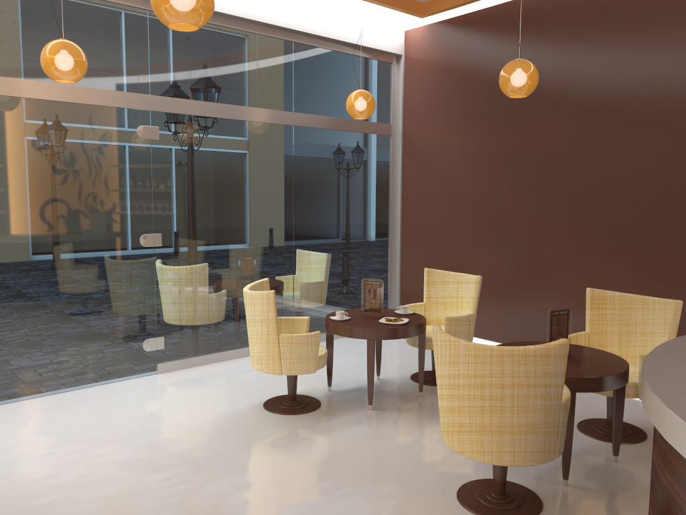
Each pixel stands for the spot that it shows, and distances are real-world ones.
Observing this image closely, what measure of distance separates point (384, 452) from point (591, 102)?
12.6ft

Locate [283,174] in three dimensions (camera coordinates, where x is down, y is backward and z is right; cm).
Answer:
(-92, -654, -66)

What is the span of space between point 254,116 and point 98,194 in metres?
1.82

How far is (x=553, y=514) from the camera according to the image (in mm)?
3245

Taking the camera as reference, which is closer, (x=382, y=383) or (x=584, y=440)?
(x=584, y=440)

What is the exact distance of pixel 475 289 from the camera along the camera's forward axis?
541cm

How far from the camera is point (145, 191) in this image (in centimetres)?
553

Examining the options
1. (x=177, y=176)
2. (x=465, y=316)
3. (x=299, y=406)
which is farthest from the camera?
(x=177, y=176)

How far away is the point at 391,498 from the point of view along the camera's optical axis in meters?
3.41

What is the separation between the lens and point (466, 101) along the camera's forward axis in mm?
6823

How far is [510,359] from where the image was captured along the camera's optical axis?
9.61 feet

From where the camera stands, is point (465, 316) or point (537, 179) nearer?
point (465, 316)

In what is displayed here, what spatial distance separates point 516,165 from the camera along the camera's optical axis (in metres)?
6.37

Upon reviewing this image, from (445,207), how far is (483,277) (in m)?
0.97

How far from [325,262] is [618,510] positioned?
14.2 ft

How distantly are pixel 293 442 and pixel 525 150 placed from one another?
3927mm

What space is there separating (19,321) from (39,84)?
76.8 inches

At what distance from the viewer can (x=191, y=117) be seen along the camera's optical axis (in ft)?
18.9

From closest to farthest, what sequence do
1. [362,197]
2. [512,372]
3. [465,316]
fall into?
[512,372], [465,316], [362,197]

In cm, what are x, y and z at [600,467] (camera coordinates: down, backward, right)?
(135, -382, 166)

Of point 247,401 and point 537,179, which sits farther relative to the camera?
point 537,179

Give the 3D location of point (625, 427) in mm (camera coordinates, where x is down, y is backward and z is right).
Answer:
(1268, -4437, 2109)

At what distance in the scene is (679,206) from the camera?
16.4ft
